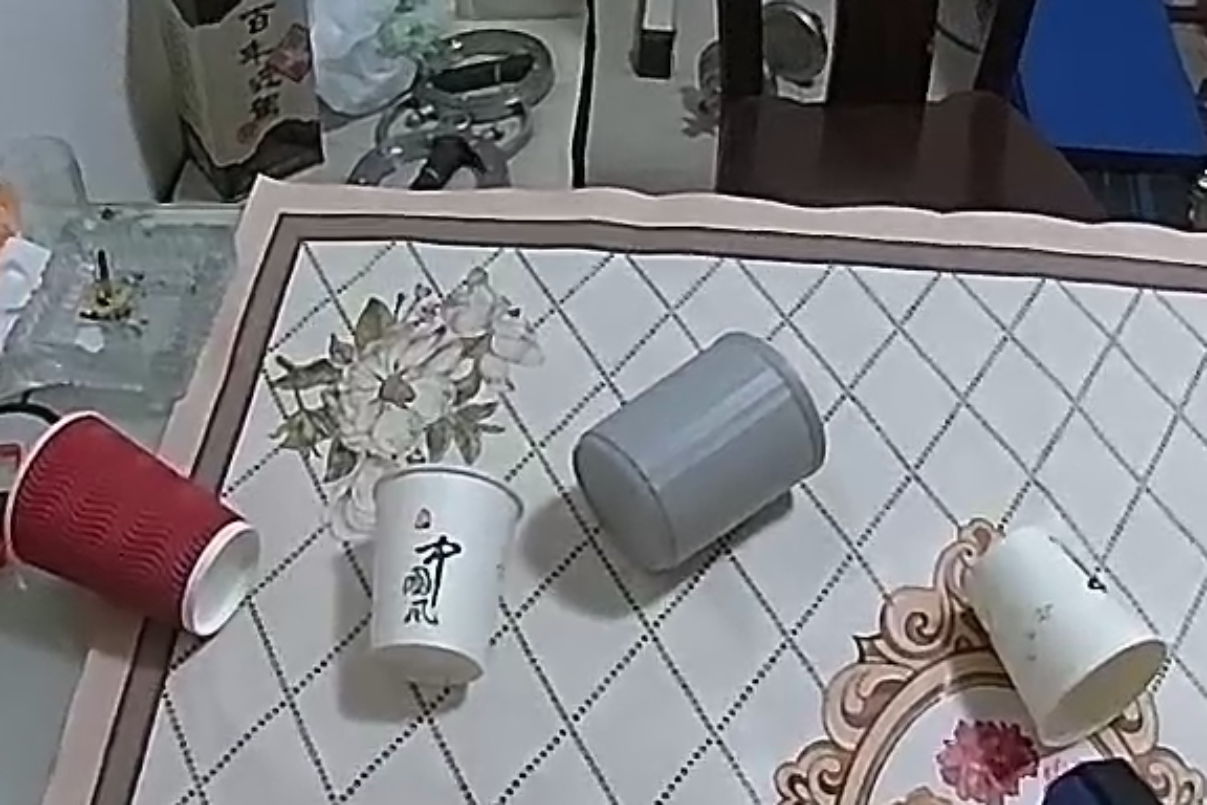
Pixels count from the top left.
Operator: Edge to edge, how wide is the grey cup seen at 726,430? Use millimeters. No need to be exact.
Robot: 78 millimetres
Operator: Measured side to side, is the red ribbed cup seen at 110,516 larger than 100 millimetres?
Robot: No
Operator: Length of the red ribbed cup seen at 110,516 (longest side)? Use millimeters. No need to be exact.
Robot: 127 millimetres
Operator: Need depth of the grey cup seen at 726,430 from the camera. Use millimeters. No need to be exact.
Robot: 601 millimetres
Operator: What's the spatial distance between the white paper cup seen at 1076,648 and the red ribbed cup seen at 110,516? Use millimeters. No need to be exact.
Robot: 451 millimetres
